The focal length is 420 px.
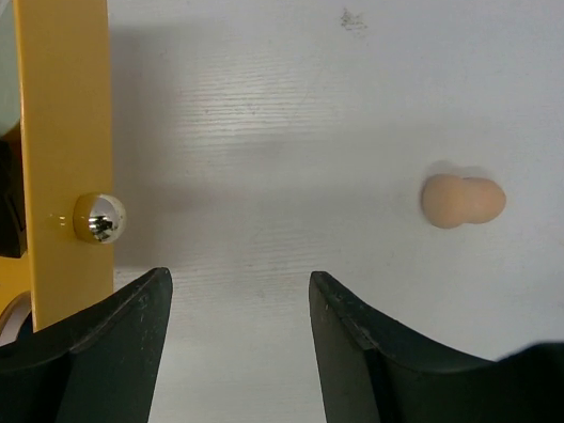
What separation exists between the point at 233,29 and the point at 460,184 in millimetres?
188

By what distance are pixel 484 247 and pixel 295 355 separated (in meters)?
0.169

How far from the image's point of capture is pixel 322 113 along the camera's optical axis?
30.4 centimetres

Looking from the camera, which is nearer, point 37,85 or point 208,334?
point 37,85

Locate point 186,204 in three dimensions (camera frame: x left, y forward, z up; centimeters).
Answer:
(7.1, 30.8, 0.5)

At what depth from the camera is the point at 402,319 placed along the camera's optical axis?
1.092ft

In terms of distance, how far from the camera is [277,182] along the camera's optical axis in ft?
1.016

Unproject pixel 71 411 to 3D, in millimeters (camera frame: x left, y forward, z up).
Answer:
(36, 68, -34)

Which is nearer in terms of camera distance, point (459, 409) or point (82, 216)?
point (459, 409)

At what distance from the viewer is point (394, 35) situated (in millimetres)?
298

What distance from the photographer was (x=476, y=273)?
0.330 m

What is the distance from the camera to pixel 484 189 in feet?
0.958

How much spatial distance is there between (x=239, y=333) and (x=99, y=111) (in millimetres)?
208

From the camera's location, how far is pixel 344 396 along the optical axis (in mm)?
94

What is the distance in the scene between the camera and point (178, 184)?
305 mm

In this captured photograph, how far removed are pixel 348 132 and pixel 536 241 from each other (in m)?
0.169

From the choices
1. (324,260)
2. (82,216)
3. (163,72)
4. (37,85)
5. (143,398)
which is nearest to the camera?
(143,398)

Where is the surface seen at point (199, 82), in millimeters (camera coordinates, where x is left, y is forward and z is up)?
(59, 295, 91)

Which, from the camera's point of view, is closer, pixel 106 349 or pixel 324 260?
pixel 106 349

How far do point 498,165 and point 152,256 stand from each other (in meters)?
0.267

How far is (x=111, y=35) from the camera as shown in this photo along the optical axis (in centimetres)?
28.6

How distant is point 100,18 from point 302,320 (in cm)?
24.5

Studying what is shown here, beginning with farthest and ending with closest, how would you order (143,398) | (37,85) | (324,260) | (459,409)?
(324,260) → (37,85) → (143,398) → (459,409)
